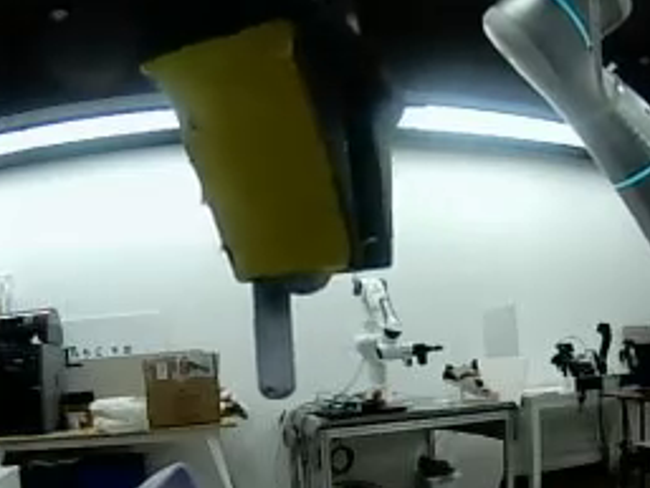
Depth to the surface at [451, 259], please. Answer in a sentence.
From the look of it, the surface at [451, 259] is 3.40 meters from the camera.
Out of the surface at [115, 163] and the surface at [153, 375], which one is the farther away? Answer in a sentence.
Looking at the surface at [115, 163] and the surface at [153, 375], the one further back is the surface at [115, 163].
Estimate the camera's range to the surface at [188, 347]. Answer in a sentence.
The surface at [188, 347] is at a depth of 2.98 meters.
